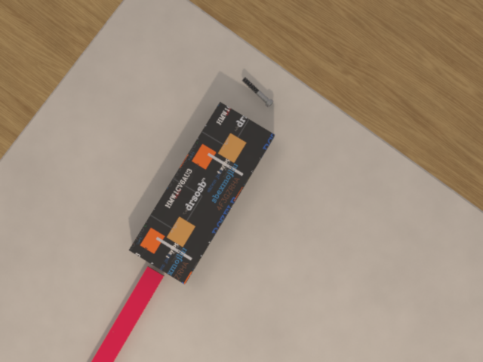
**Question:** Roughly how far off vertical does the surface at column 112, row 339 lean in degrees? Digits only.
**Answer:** 90

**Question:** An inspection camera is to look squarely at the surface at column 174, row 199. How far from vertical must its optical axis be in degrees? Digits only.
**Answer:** 0

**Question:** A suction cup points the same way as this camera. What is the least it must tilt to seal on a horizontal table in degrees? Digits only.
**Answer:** 4

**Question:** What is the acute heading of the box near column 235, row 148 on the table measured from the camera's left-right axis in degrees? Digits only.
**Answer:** 59

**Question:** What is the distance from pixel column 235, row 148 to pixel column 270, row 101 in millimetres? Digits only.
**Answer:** 54

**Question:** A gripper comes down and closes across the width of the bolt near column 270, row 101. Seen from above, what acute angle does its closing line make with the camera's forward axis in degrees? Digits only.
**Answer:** 44

